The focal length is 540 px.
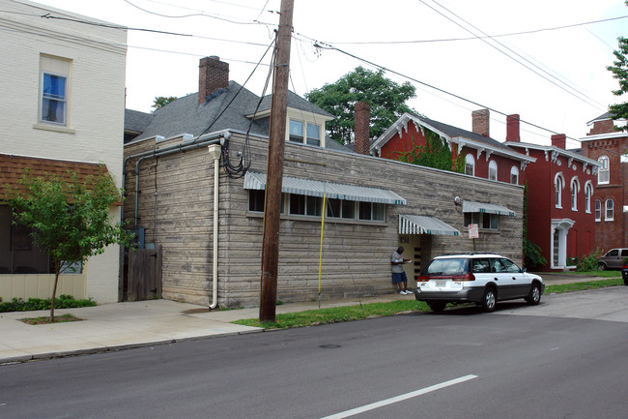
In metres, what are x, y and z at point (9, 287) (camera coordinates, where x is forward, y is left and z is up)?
(14.40, 8.17, -2.10)

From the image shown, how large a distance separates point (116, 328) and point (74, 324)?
1.23 m

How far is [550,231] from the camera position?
3466 centimetres

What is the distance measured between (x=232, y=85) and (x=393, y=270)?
11.9 m

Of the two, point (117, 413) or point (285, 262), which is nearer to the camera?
point (117, 413)

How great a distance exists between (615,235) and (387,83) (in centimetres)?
2397

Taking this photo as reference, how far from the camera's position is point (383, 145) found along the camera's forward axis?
3284cm

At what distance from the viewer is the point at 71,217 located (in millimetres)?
12312

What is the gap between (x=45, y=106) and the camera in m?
15.6

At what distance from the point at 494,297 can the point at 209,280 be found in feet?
26.7

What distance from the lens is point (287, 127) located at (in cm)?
2298

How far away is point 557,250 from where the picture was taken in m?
36.0

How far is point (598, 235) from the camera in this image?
47.1m

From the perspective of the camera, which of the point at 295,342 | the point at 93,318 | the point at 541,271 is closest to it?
the point at 295,342

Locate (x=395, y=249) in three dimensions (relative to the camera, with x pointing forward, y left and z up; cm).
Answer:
(2033, -309, -150)

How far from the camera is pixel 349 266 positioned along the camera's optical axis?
18328 mm

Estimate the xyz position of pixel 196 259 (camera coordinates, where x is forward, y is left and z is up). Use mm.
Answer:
(15938, 3481, -1490)

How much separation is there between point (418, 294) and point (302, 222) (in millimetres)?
4304

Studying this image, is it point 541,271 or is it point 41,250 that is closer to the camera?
point 41,250

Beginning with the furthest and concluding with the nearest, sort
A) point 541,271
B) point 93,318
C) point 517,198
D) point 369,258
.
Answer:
point 541,271 → point 517,198 → point 369,258 → point 93,318

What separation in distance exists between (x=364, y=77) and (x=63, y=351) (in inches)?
1748

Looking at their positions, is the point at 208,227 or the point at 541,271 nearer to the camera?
the point at 208,227

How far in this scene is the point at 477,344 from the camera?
9758 millimetres
